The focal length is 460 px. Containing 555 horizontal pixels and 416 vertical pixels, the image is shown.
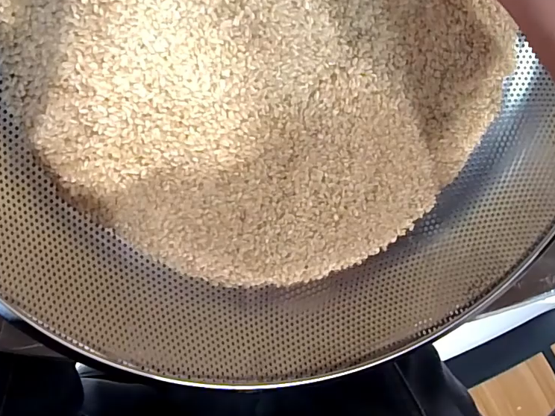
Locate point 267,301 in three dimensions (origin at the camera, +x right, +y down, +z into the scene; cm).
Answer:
(-0.5, 6.0, 29.0)

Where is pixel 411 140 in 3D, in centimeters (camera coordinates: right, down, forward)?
(8.6, -4.0, 27.8)

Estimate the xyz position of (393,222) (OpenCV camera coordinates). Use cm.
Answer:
(7.8, 1.1, 30.2)

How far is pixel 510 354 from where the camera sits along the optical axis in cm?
98.1

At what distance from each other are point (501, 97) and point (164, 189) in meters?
0.230

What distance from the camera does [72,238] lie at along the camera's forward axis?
232 millimetres

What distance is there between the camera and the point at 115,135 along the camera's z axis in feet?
0.738

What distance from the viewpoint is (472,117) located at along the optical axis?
0.926 feet

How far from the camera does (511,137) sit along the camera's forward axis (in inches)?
11.07

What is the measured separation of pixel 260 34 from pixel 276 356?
0.593ft

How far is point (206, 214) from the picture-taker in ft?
0.870

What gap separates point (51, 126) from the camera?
0.673 feet

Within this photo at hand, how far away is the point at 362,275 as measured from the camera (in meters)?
0.303

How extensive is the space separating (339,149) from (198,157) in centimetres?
8.3

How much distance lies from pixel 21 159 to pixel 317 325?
0.649 ft

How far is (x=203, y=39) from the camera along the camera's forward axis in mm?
219

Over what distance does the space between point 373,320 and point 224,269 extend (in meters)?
0.100
